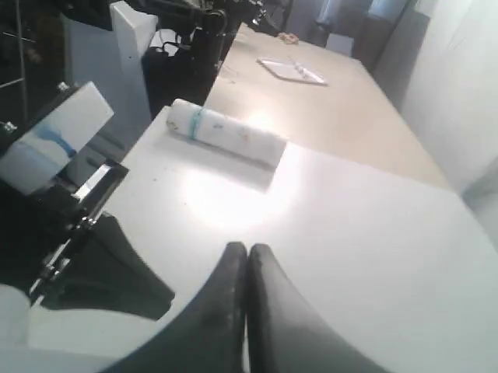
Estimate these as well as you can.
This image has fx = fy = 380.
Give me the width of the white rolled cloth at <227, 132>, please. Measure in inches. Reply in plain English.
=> Edge to edge, the white rolled cloth at <227, 132> spans 2.6 inches.
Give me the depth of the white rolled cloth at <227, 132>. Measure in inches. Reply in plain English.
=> The range from the camera to the white rolled cloth at <227, 132> is 30.0 inches.
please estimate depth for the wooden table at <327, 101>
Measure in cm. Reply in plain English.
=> Seen from the camera, the wooden table at <327, 101> lies at a depth of 133.7 centimetres.
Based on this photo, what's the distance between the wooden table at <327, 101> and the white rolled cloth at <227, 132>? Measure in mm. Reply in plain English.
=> The distance of the wooden table at <327, 101> from the white rolled cloth at <227, 132> is about 677 millimetres.
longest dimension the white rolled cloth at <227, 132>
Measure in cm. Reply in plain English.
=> The real-world length of the white rolled cloth at <227, 132> comes to approximately 23.8 centimetres.
